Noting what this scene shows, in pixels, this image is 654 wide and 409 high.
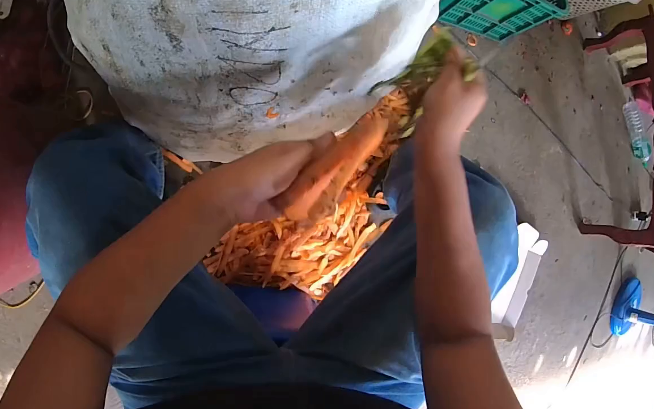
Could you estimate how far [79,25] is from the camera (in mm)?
258

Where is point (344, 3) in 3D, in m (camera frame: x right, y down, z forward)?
(0.021, -0.189, 0.292)

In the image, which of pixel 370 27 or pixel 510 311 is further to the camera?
pixel 510 311

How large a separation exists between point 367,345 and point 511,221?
236 mm

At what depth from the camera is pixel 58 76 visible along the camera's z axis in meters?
0.64

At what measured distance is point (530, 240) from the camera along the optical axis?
0.99 metres

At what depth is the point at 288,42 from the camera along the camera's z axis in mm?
307

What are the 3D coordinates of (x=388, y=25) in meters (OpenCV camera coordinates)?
(0.075, -0.201, 0.355)

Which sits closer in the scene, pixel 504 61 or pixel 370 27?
pixel 370 27

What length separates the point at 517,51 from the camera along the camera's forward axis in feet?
3.25

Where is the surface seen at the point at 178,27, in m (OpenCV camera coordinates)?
(-0.128, -0.157, 0.260)

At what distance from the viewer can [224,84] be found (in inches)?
13.46

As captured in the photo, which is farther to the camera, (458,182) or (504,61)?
(504,61)

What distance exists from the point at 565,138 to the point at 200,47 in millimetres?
1273

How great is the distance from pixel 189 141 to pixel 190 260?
24.1 centimetres

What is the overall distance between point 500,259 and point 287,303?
545 mm

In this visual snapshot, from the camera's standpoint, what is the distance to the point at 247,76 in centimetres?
33.3

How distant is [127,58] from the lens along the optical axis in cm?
29.0

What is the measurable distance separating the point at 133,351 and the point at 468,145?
92.2 cm

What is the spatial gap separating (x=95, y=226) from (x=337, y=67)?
1.019ft

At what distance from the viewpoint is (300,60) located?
339 mm
